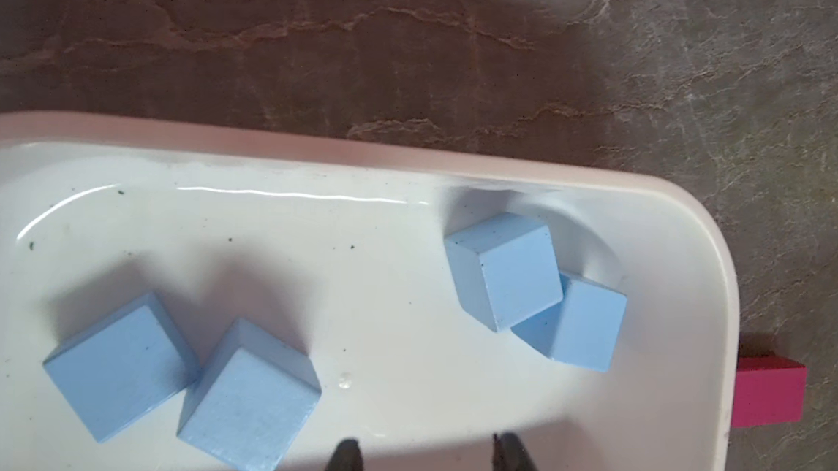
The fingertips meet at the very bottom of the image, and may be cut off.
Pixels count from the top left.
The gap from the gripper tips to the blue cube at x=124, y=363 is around 10.2 centimeters.
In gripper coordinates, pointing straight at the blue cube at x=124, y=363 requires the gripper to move down.
